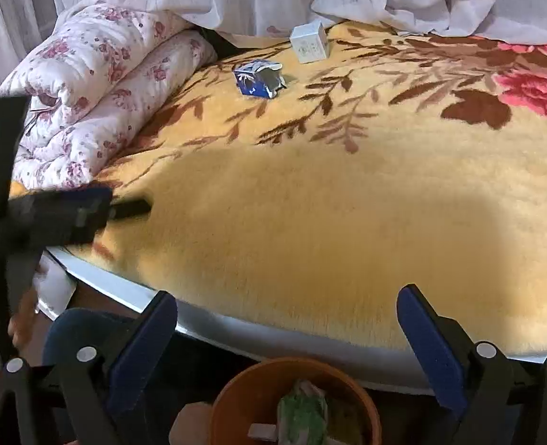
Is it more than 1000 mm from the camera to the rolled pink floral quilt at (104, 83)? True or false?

False.

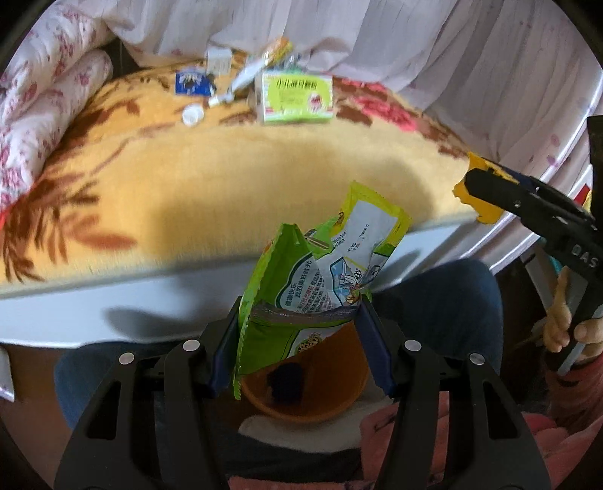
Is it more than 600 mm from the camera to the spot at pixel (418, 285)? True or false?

False.

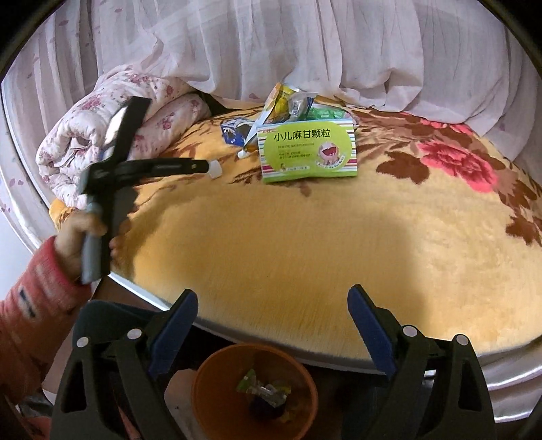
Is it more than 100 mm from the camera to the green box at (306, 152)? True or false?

True.

